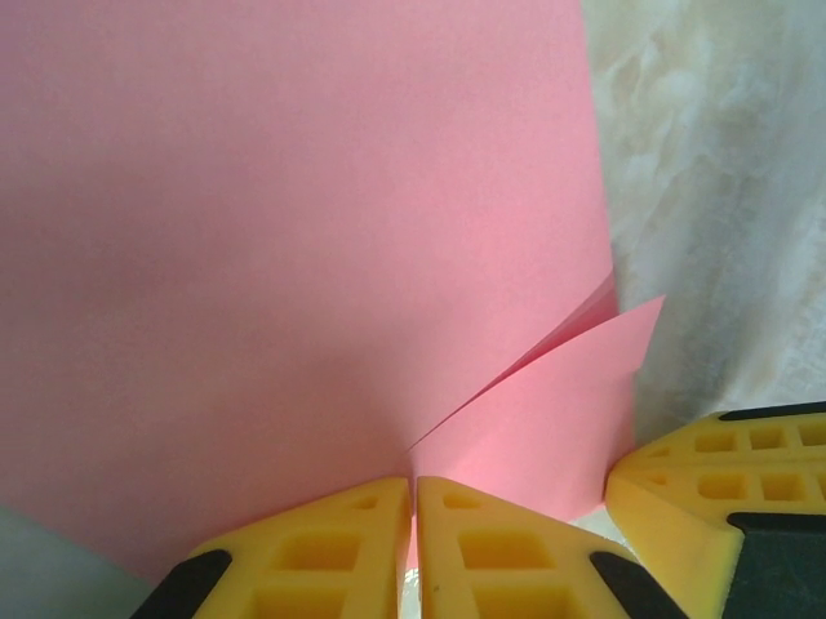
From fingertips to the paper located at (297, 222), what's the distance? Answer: roughly 6 cm
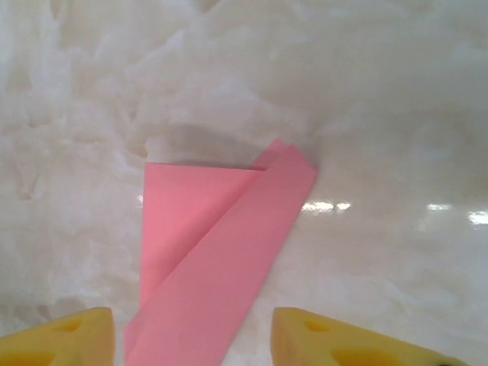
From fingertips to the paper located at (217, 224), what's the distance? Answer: roughly 8 cm
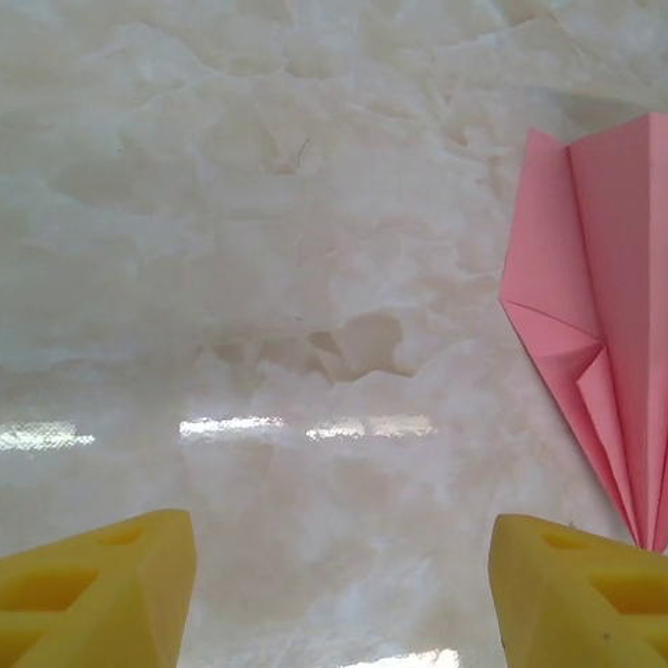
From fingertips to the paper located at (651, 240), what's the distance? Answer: roughly 21 cm
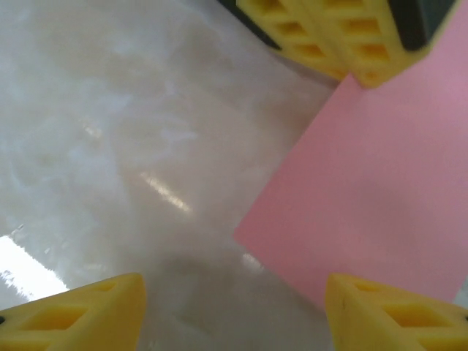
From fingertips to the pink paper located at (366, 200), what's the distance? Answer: roughly 6 cm
